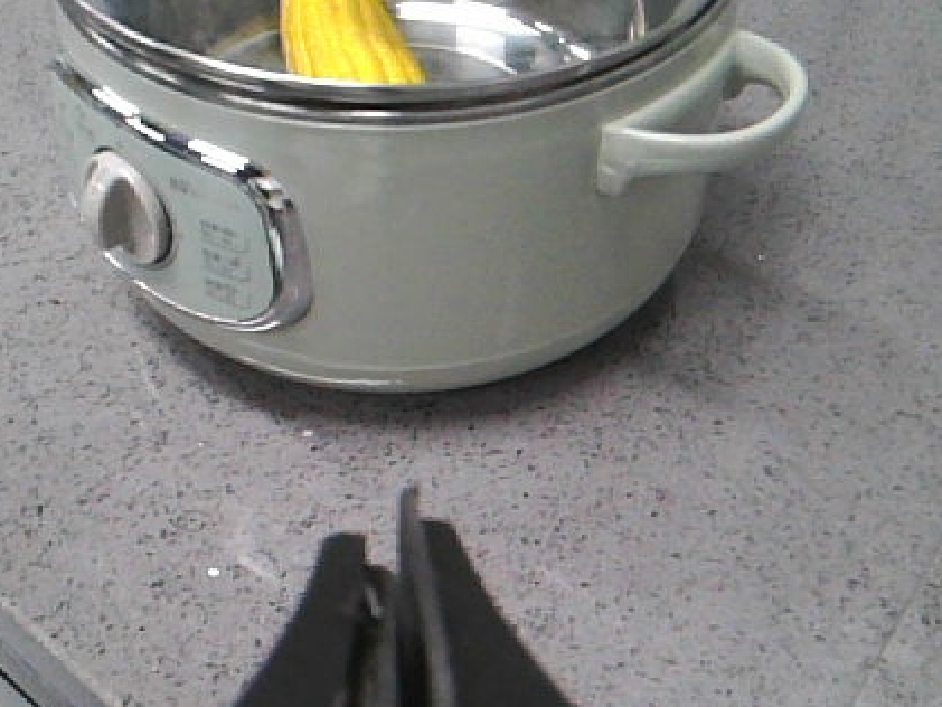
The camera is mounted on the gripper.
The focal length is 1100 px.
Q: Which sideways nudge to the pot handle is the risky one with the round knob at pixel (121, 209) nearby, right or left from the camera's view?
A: left
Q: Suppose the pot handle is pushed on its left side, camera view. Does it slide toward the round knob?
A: no
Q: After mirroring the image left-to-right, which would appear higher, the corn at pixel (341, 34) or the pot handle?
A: the corn
